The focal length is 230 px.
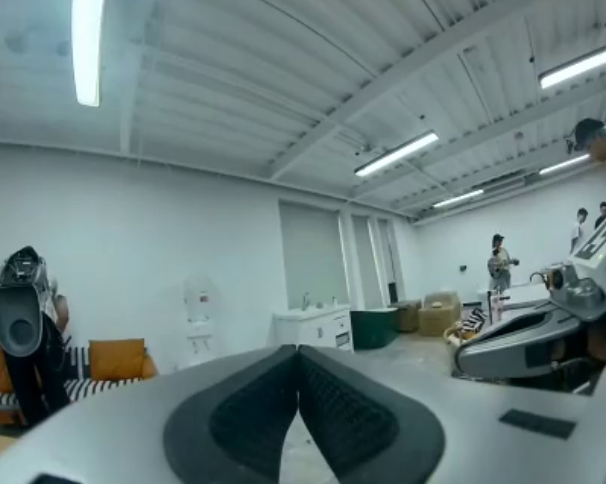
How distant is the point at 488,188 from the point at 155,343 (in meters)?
6.543

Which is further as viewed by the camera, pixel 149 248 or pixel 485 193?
pixel 485 193

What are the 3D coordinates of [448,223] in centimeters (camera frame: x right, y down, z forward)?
(359.4, -42.3, 516.0)

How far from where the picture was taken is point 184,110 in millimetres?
1910

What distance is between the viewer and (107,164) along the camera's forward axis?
204.4 cm

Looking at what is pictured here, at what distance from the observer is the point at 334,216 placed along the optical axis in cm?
436.7

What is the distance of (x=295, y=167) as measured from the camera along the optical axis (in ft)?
10.998

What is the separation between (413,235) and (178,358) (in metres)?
5.509

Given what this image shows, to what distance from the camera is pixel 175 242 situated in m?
2.417

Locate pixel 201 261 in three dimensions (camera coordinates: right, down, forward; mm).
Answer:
(-1190, 239, 2560)

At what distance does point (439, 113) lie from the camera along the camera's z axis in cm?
231.2

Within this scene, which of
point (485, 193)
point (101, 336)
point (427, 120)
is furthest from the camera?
point (485, 193)

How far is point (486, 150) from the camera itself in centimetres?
317.0

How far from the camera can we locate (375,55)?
1556 mm

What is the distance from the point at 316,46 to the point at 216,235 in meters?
2.281

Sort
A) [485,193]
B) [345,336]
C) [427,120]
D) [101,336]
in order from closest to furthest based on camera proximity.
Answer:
1. [101,336]
2. [427,120]
3. [345,336]
4. [485,193]

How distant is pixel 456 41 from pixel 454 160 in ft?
8.875

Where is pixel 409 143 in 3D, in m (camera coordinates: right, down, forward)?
(1.248, -1.144, 2.429)

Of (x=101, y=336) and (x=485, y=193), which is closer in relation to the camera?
(x=101, y=336)

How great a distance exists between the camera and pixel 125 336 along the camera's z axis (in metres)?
1.887

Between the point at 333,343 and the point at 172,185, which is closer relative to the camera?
the point at 172,185

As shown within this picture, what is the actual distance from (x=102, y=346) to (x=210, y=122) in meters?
2.474

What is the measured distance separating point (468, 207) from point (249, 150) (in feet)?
16.250
